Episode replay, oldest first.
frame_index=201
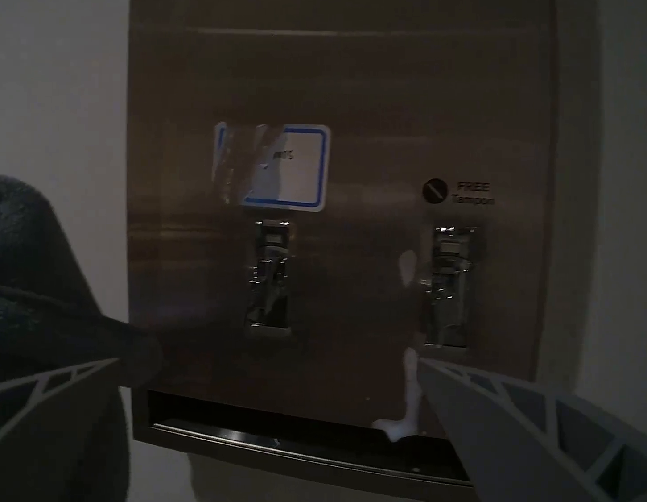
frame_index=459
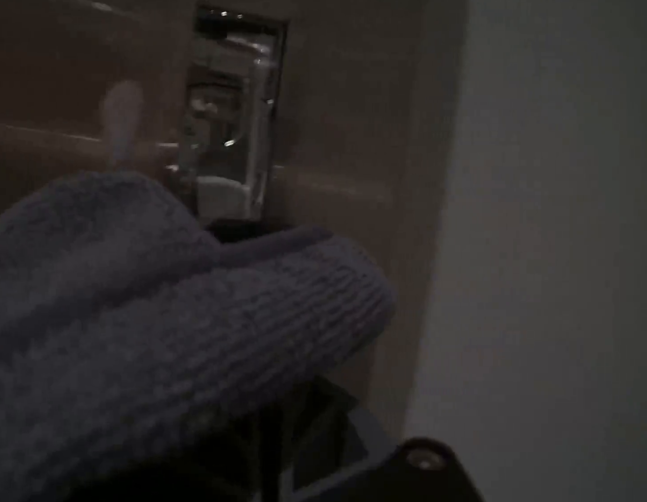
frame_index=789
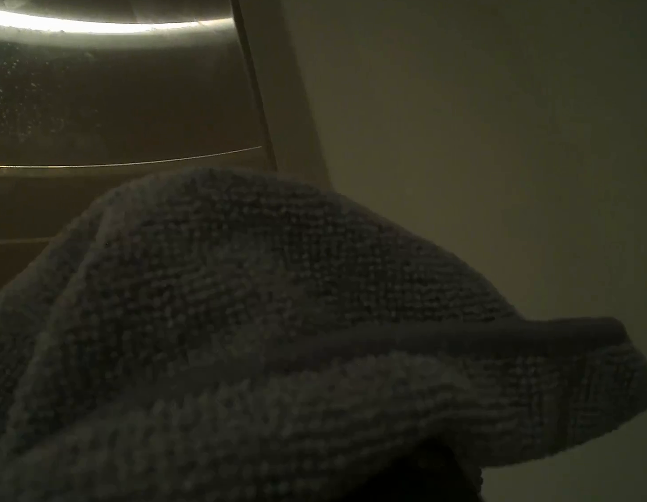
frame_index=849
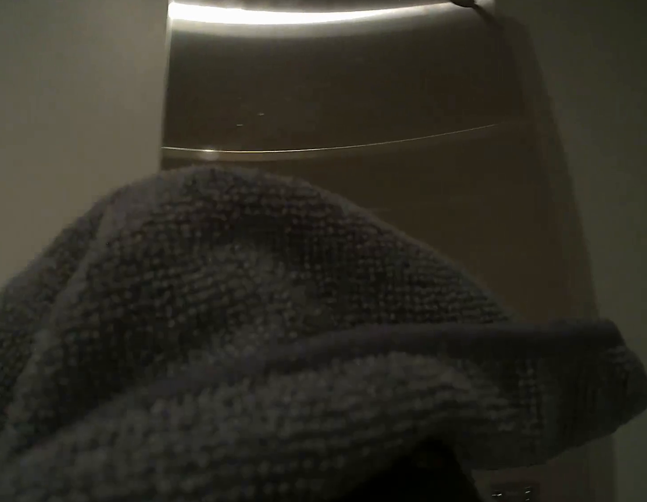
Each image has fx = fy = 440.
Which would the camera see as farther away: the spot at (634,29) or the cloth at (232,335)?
The spot at (634,29).
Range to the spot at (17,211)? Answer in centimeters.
~39.9 centimeters.
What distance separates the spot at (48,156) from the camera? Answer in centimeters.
~41.3 centimeters.
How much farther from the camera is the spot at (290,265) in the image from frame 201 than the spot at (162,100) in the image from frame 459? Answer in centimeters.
19.8 centimeters.
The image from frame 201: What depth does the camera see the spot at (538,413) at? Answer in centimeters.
~8.3 centimeters.
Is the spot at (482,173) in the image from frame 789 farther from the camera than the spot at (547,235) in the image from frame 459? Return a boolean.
True
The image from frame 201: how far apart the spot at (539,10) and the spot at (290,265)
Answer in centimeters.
~23.2 centimeters.
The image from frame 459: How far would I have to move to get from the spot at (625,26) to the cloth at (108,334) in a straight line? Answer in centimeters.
~31.5 centimeters.
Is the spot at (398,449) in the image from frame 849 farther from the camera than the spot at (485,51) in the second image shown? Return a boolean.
False
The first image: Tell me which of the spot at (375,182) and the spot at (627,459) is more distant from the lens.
The spot at (375,182).
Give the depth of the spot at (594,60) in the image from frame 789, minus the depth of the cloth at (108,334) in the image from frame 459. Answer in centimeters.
29.7 centimeters.
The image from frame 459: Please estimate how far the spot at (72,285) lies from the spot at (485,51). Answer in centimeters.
~21.4 centimeters.
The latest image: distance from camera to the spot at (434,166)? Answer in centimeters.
~33.5 centimeters.
